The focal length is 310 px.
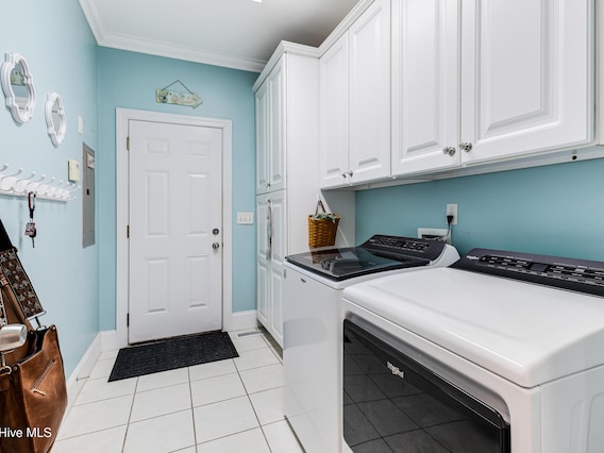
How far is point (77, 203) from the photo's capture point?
6.72ft

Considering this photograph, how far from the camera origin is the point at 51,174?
5.31ft

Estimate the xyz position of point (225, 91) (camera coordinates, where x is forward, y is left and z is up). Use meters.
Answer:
(3.01, 0.75, 1.32)

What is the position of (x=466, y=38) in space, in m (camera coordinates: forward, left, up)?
(1.16, -0.61, 0.70)

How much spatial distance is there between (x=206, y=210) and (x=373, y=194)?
1.62 metres

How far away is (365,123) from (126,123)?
2.14m

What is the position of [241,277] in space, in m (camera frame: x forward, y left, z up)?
(3.10, 0.61, -0.51)

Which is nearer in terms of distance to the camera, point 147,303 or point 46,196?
point 46,196

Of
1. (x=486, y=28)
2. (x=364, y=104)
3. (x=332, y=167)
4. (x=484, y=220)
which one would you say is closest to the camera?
(x=486, y=28)

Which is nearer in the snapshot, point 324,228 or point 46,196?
point 46,196

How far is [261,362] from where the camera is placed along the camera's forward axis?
8.01 ft

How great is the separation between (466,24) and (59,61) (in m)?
2.06

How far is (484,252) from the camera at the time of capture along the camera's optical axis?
4.27 ft

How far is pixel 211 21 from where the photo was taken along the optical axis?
7.84 ft

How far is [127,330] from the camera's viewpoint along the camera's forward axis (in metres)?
2.71

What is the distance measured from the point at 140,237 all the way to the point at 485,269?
2.67 meters

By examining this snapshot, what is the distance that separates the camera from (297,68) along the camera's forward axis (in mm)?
2273

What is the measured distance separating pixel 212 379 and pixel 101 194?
1805 mm

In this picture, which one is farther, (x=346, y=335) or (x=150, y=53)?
(x=150, y=53)

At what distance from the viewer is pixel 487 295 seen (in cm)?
93

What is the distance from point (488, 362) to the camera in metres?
0.61

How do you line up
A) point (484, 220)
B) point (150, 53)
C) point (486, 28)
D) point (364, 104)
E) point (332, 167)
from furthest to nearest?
point (150, 53)
point (332, 167)
point (364, 104)
point (484, 220)
point (486, 28)

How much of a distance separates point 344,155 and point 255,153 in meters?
1.38
